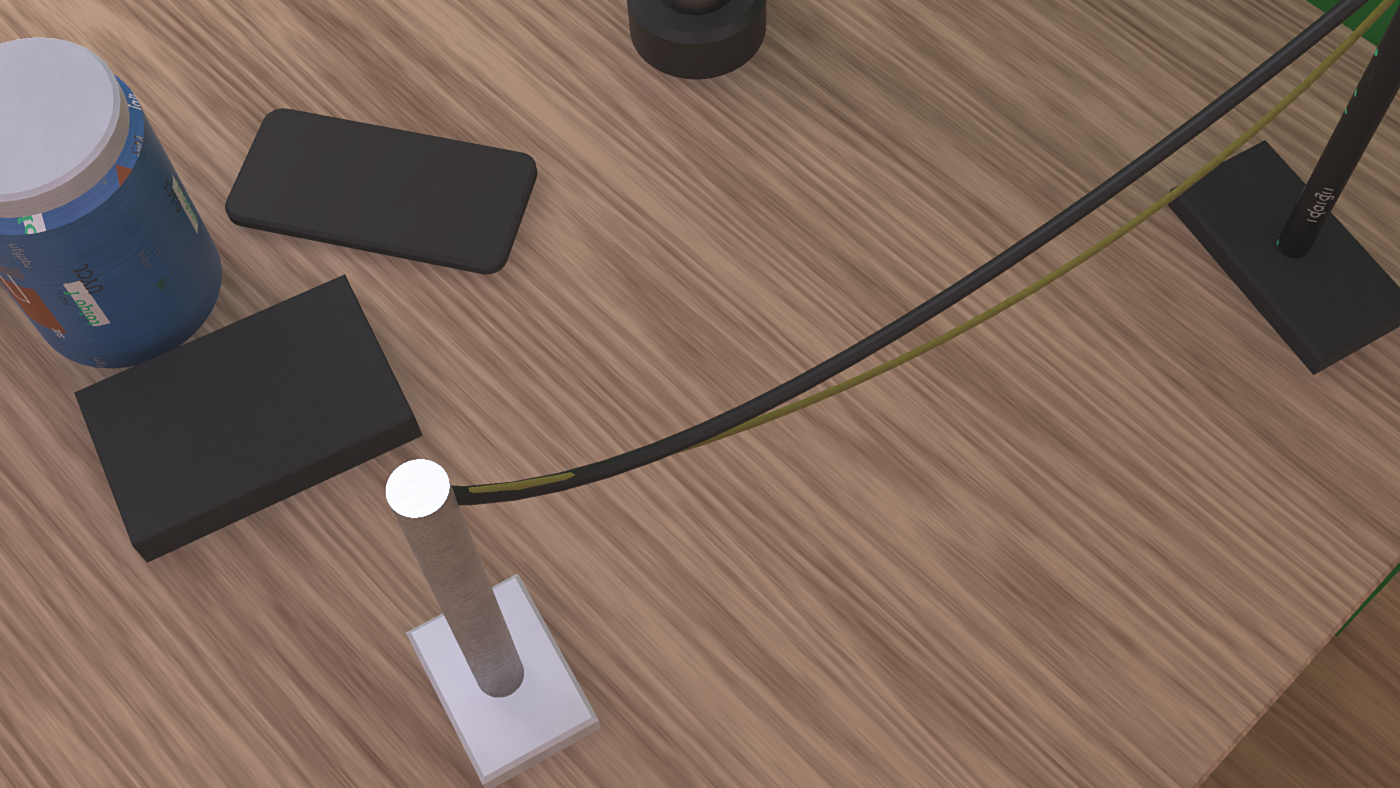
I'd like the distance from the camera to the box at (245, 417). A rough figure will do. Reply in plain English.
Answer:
Relative to the camera, the box at (245, 417) sits at a depth of 716 millimeters.
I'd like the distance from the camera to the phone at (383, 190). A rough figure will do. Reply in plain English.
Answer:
Relative to the camera, the phone at (383, 190) sits at a depth of 785 millimeters.
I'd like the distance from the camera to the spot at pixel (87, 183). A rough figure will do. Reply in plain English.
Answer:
Relative to the camera, the spot at pixel (87, 183) sits at a depth of 646 millimeters.
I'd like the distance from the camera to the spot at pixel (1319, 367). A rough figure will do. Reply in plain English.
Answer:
Relative to the camera, the spot at pixel (1319, 367) sits at a depth of 725 millimeters.
